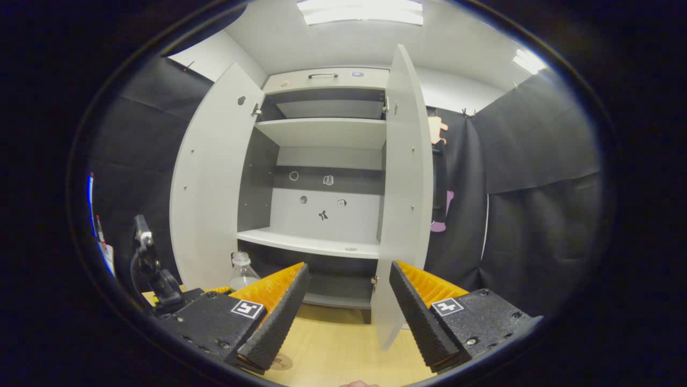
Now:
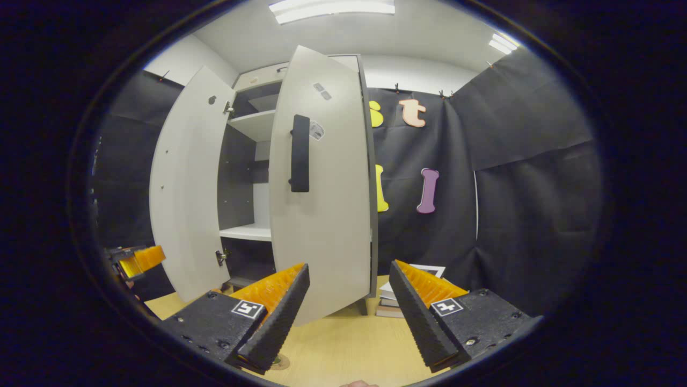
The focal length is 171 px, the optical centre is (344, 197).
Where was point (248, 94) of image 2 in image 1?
[277, 98]
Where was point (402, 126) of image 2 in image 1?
hidden
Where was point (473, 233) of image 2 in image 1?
[478, 254]
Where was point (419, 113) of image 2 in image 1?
[441, 131]
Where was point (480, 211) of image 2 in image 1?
[488, 233]
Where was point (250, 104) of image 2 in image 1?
[278, 108]
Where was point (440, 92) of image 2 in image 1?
[463, 111]
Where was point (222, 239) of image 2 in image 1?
[239, 242]
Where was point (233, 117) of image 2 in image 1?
[261, 120]
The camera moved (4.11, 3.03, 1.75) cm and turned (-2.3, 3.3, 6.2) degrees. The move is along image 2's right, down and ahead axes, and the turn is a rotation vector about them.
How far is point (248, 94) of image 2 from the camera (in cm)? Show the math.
Match in image 1: (277, 98)
Lens distortion: too large to triangulate
Estimated depth ≈ 49.3 cm
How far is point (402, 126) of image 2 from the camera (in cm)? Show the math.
Match in image 1: hidden, so can't triangulate
Estimated depth ≈ 93.4 cm
